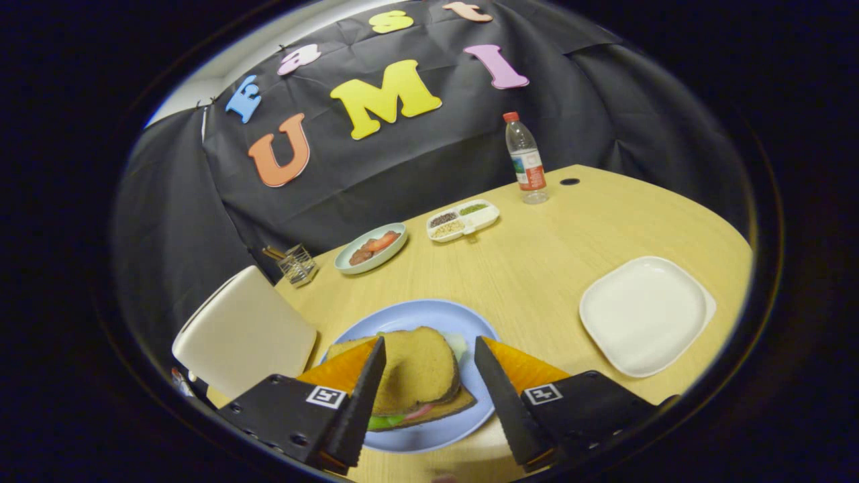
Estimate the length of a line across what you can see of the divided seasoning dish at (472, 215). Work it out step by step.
Physical size ≈ 17.1 cm
Edges: (426, 233), (496, 207)
Apparent size = sqrt((496 - 426)^2 + (233 - 207)^2) = 75 px
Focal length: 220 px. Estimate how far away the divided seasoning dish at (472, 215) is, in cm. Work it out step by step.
Depth = focal length * physical size / apparent size = 220 * 17.1 / 75 = 50.2 cm
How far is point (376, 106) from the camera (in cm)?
60.7
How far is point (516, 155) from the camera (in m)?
0.394
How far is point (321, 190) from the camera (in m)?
0.728
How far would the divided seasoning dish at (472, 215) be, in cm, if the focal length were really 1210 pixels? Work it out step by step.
Depth = focal length * physical size / apparent size = 1210 * 17.1 / 75 = 275.9 cm
